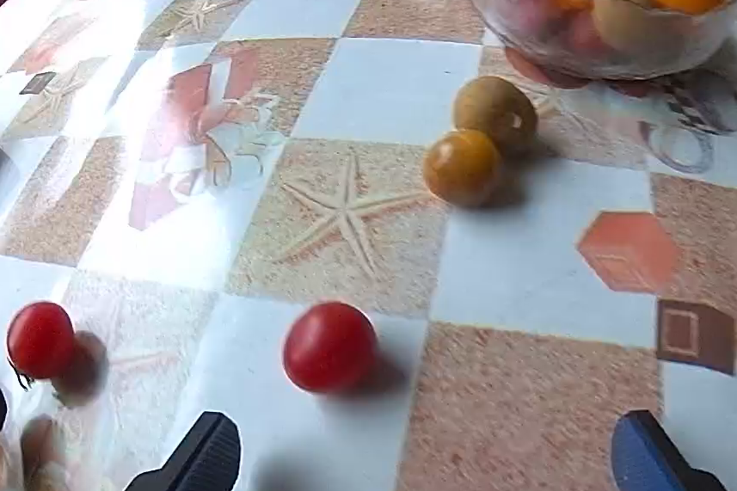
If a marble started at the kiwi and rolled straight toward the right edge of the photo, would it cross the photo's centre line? No
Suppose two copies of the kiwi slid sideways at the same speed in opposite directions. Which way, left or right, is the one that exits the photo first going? Right
